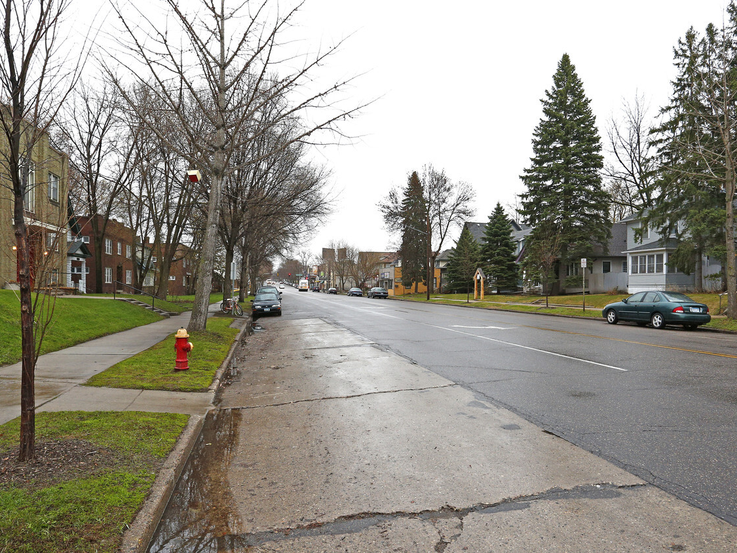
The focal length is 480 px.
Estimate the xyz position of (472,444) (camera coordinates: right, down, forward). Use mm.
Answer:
(1125, 1810, 5138)

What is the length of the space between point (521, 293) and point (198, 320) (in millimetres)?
41146

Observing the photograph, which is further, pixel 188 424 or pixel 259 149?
pixel 259 149

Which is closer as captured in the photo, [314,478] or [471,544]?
[471,544]

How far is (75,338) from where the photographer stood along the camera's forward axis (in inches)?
528

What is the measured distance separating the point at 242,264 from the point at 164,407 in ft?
73.7

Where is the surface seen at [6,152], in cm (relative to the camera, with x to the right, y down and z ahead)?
(-334, -115, 451)

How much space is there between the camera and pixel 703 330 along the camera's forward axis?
17.6 m

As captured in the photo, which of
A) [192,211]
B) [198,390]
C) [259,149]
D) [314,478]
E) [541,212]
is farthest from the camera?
[541,212]

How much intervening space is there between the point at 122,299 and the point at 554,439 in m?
26.2

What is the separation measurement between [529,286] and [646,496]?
1763 inches

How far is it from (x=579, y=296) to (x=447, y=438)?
34.2m

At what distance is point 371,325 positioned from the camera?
64.0 ft

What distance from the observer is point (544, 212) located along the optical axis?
37.2 metres

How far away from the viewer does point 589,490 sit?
392cm

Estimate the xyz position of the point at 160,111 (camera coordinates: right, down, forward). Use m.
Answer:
(-5.79, -4.59, 13.49)

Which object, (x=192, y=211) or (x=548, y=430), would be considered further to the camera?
(x=192, y=211)

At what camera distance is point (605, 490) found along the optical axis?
3.90m

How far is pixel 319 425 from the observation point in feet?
19.9

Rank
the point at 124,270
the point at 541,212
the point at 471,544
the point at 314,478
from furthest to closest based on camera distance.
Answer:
the point at 124,270, the point at 541,212, the point at 314,478, the point at 471,544

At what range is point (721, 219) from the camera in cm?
2532

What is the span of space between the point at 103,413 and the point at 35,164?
3.22 m

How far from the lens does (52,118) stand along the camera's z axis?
4511mm
